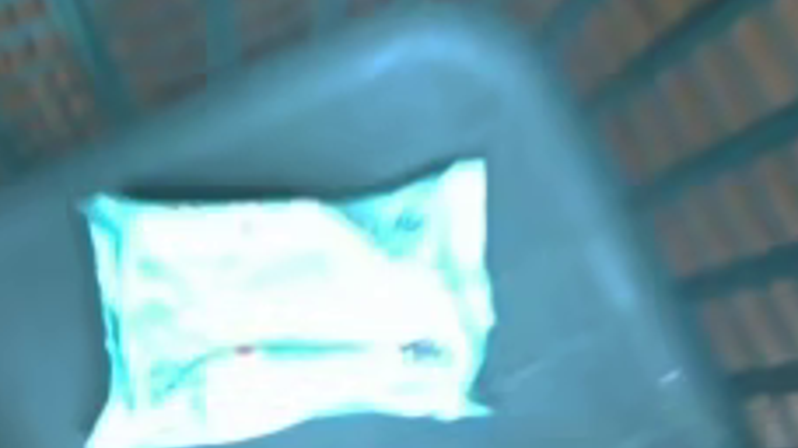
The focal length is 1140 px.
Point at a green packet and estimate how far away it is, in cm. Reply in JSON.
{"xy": [295, 306], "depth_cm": 35.8}
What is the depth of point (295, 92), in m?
0.392
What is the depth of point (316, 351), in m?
0.356
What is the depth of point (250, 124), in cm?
38.9
